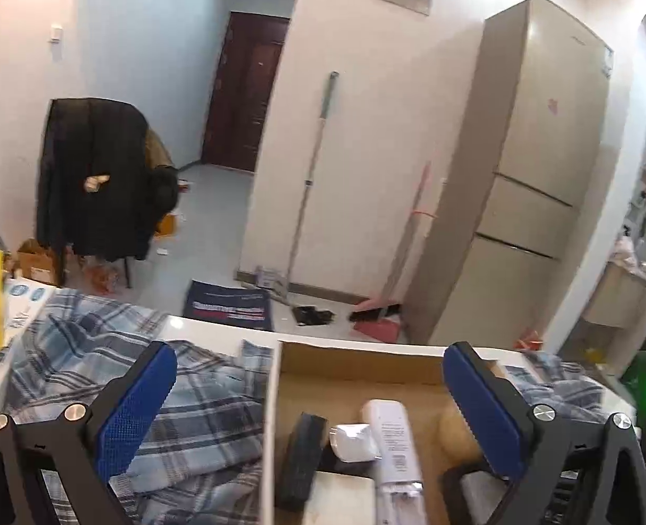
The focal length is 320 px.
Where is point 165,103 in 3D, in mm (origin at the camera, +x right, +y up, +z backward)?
(-1509, 1525, -2555)

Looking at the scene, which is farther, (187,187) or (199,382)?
(187,187)

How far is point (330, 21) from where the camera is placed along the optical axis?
3.995 ft

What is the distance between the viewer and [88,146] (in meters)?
0.94

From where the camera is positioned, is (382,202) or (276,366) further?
(382,202)

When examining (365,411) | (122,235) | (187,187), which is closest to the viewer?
(365,411)

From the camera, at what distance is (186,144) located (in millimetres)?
3416

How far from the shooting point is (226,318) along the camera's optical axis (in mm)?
1443

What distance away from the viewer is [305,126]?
1.44 meters

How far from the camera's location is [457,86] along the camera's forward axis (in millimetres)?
1339

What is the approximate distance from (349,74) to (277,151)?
51.6cm

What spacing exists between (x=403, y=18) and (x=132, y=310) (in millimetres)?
1643

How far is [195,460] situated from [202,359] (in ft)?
0.31

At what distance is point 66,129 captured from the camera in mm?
848

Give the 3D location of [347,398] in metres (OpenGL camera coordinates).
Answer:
(0.023, -0.122, -0.269)

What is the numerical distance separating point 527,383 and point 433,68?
58.88 inches

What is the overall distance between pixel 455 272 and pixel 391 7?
1303 mm

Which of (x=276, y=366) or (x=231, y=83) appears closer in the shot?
(x=276, y=366)

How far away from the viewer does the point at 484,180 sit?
45.51 inches

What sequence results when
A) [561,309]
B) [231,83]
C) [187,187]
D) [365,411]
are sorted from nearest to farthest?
[365,411] → [561,309] → [187,187] → [231,83]

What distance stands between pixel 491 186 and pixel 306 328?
1049 mm

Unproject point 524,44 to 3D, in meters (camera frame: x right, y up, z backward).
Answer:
(0.785, 0.819, -0.835)

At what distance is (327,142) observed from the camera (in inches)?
57.90
